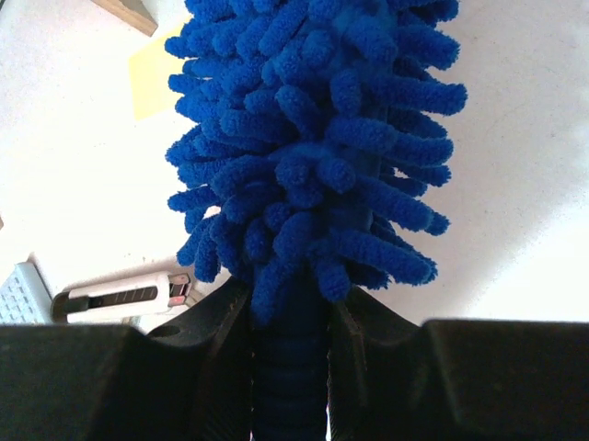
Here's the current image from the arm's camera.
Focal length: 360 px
Kindly provide the distance between the point at (48, 131) and the point at (200, 322).
A. 339 mm
B. 213 mm
Answer: A
What's the front-to-back distance from the point at (474, 308) to the point at (132, 142), relative to the camera?
A. 52 mm
B. 102 mm
Answer: B
Tell me the distance between the camera and the point at (91, 78).
A. 307 mm
B. 102 mm
C. 59 mm
D. 177 mm
Answer: A
distance from camera to the point at (443, 87)?
A. 64 mm
B. 91 mm
C. 45 mm
D. 32 mm
Answer: B
Along the viewing direction, how far away is the point at (200, 322)?
A. 202 mm
B. 81 mm
C. 128 mm
Answer: B
